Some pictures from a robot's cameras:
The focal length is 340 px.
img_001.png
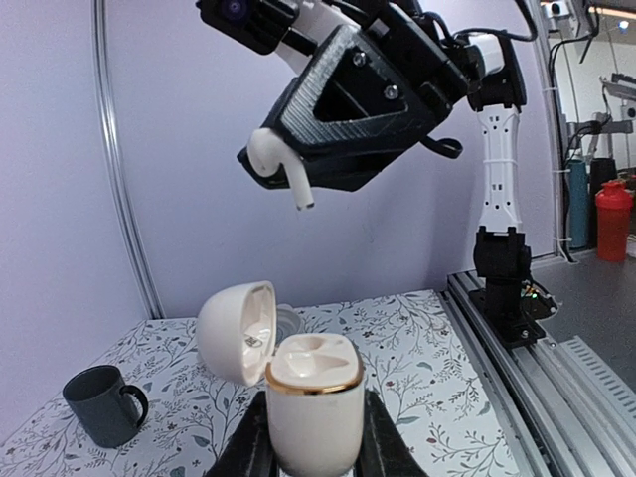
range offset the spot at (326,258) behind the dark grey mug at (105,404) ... 41.1 centimeters
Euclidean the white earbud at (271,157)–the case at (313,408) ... 7.7 centimeters
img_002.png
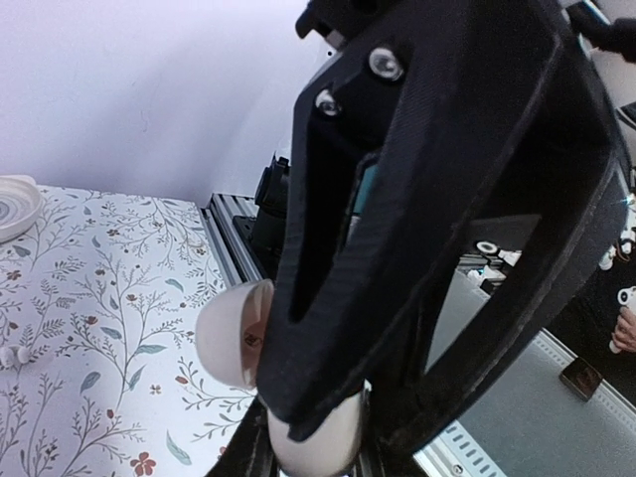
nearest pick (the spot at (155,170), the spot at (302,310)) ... The spot at (302,310)
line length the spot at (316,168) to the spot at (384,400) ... 5.5 centimeters
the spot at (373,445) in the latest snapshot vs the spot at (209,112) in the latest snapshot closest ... The spot at (373,445) in the latest snapshot
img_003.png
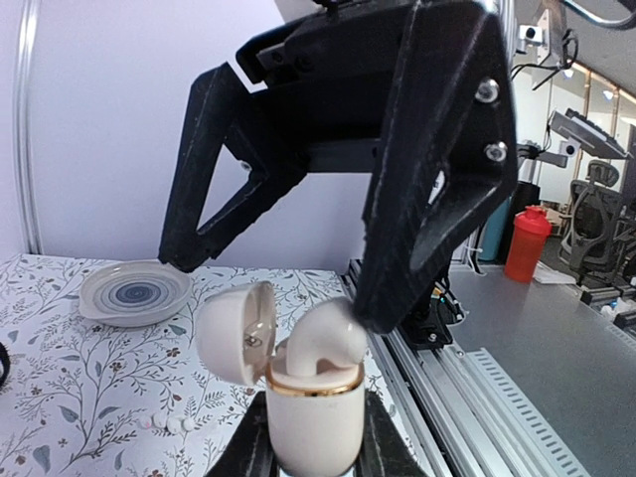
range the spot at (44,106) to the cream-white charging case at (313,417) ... 78.8 centimeters
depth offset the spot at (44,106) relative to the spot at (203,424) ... 23.4 centimeters
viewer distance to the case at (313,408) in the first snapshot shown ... 6.1 centimeters
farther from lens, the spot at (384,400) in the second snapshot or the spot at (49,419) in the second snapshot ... The spot at (49,419) in the second snapshot
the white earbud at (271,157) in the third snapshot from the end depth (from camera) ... 10.8 centimeters
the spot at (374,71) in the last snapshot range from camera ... 10.3 centimeters
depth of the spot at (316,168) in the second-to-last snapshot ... 7.4 centimeters
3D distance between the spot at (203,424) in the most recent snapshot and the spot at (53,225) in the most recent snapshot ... 60.5 centimeters
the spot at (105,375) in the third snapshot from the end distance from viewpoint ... 38.5 centimeters
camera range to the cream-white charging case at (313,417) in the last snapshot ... 5.9 centimeters
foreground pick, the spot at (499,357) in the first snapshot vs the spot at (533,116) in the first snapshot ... The spot at (499,357) in the first snapshot
